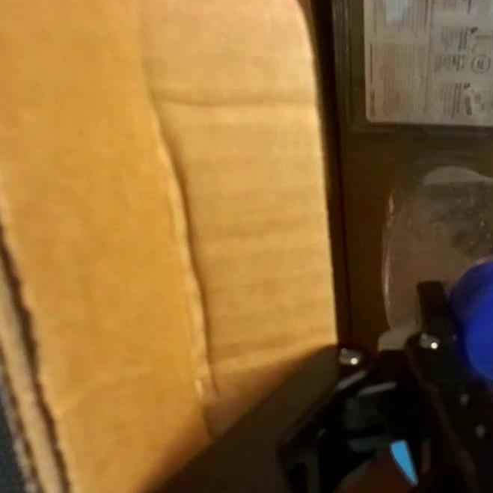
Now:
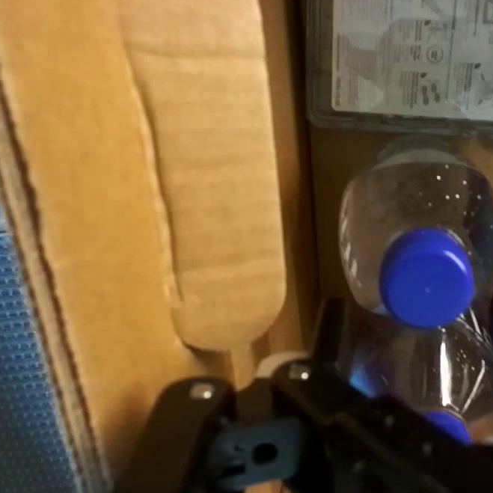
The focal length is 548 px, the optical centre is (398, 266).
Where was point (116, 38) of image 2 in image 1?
[139, 88]
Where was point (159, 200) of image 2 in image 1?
[191, 279]
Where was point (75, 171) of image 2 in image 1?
[86, 271]
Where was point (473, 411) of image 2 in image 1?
out of view
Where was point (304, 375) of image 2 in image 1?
on the gripper
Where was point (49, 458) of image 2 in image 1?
hidden
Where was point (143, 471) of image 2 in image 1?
on the gripper
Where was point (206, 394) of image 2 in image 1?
on the gripper
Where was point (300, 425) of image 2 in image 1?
on the gripper
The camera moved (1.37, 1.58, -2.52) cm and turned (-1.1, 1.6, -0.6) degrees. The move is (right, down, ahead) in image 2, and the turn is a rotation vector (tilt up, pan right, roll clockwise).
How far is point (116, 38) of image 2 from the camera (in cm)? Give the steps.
Match in image 1: (139, 88)
Lens distortion: small
Without the rotation = (139, 88) rotated by (1.1, -1.6, 0.6) degrees = (120, 71)
Shift in y = 71 - 38 = 33 px
Pixels from centre = 71 - 266 = -195 px
Depth = (focal length * move down - pixels from centre * move ahead) / shift = (548 * 1.58 - (-195) * (-2.52)) / 33 = (865.84 - 491.4) / 33 = 374.44 / 33 = 11.3 cm
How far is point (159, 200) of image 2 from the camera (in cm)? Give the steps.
Match in image 1: (191, 279)
Lens distortion: small
Without the rotation = (191, 279) rotated by (1.1, -1.6, 0.6) degrees = (173, 266)
Shift in y = 266 - 200 = 66 px
Pixels from centre = 266 - 266 = 0 px
Depth = (focal length * move down - pixels from centre * move ahead) / shift = (548 * 1.58 - 0 * (-2.52)) / 66 = (865.84 - 0) / 66 = 865.84 / 66 = 13.1 cm
